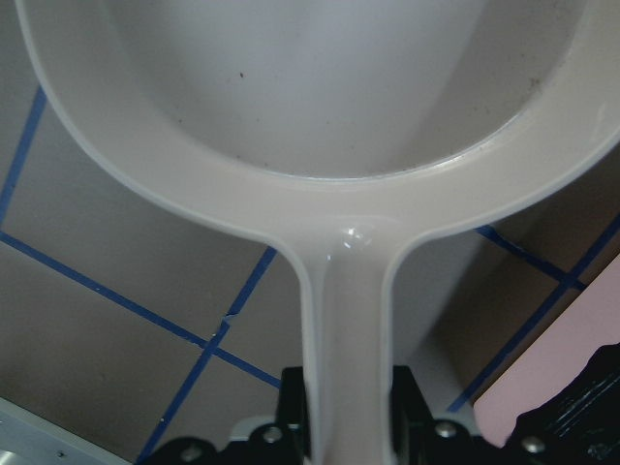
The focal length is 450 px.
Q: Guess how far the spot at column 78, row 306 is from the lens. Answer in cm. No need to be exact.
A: Its depth is about 44 cm.
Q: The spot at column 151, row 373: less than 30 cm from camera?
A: nope
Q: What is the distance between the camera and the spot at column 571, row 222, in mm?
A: It's about 375 mm away.
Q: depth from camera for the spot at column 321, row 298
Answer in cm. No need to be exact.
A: Approximately 16 cm.
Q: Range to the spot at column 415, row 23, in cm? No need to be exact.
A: Looks like 21 cm.
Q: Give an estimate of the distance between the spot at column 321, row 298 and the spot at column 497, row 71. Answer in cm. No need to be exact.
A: 14 cm
